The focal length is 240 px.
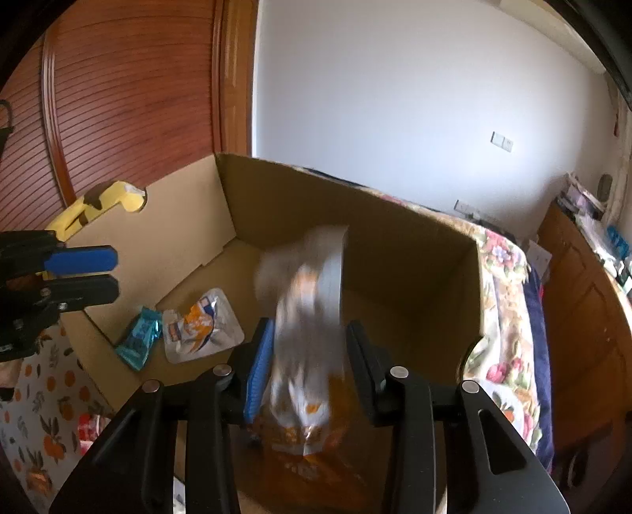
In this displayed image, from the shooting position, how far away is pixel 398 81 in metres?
1.213

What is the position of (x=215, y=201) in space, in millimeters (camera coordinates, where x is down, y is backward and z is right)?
(-75, -281, -118)

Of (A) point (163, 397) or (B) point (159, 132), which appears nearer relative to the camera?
(A) point (163, 397)

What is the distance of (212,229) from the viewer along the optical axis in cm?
29.0

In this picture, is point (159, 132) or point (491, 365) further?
point (159, 132)

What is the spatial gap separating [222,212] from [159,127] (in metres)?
0.684

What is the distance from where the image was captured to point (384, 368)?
80mm

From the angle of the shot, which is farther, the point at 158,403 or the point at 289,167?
the point at 289,167

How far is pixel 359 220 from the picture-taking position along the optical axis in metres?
0.222

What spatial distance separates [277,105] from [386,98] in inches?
34.31

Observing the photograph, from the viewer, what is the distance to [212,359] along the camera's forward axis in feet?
0.673

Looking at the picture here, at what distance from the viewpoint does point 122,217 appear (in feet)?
0.589

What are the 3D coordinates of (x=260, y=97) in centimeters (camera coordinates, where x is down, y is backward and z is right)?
(-138.1, -167.9, -41.9)

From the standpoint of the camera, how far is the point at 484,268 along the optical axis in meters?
0.748

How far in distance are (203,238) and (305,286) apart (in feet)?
0.684

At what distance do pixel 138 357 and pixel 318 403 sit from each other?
0.200 m

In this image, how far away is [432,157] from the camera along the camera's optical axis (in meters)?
1.442

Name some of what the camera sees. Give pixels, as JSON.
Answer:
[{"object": "clear snack bag", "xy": [312, 285]}]
